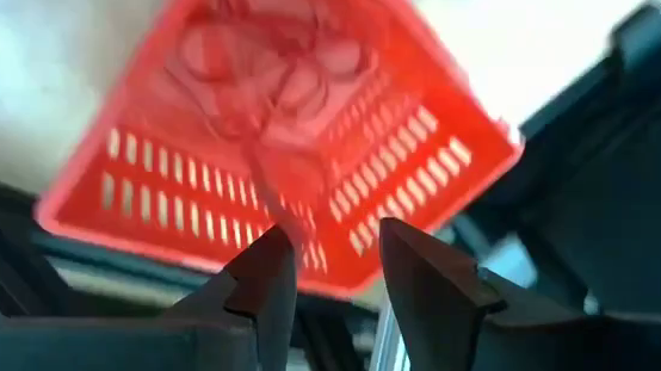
What would it take, sideways and vertically, for the arm to point at the red basket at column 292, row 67 (millimeters)? Answer: left: 14 mm / up: 40 mm
